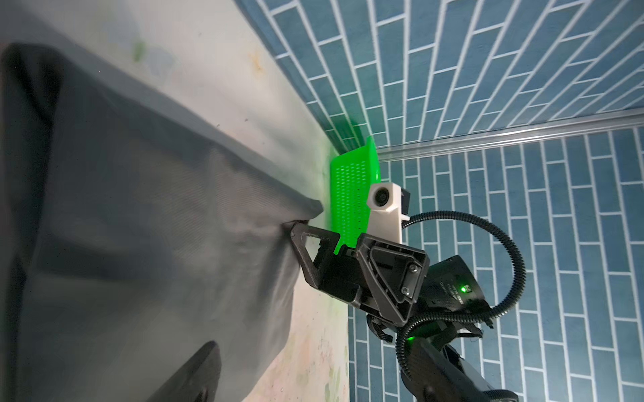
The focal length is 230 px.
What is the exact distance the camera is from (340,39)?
1.083 ft

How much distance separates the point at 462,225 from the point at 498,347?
0.969ft

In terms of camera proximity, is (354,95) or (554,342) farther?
(554,342)

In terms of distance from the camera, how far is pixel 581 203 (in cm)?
53.9

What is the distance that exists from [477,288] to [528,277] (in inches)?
19.63

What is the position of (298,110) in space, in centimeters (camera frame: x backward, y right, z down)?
(-38.5, -2.7, -17.0)

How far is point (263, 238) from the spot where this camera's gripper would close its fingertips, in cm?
12.9

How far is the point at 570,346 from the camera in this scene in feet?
1.701

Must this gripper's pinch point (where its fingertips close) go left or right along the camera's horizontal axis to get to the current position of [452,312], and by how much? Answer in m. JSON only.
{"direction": "right", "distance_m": 0.150}

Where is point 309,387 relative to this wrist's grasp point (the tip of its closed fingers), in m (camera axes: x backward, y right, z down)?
(-0.300, -0.008, 0.227)

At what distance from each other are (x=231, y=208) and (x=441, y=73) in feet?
1.427

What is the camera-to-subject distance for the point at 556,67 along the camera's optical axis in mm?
381

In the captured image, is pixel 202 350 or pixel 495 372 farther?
pixel 495 372

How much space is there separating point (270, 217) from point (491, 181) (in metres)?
0.664

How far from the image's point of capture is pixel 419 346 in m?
0.084

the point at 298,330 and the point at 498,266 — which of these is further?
the point at 498,266

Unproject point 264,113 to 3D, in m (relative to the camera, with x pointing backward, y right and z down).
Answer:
(-0.283, -0.063, -0.122)

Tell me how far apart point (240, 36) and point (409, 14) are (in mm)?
218

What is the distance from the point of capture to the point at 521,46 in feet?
1.117

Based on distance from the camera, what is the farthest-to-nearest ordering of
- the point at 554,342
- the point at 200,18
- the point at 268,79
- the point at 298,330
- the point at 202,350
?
the point at 554,342 → the point at 298,330 → the point at 268,79 → the point at 200,18 → the point at 202,350

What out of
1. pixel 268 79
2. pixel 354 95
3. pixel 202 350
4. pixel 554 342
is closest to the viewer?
pixel 202 350

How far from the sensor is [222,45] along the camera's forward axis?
0.716ft

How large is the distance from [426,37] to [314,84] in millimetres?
192

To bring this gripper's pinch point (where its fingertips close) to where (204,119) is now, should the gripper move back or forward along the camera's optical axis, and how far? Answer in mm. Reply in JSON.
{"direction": "forward", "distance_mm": 100}

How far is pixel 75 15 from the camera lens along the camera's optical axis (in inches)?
4.67

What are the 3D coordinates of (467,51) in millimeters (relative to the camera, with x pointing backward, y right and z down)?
(-350, 238, -240)

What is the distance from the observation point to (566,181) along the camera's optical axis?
55.2 centimetres
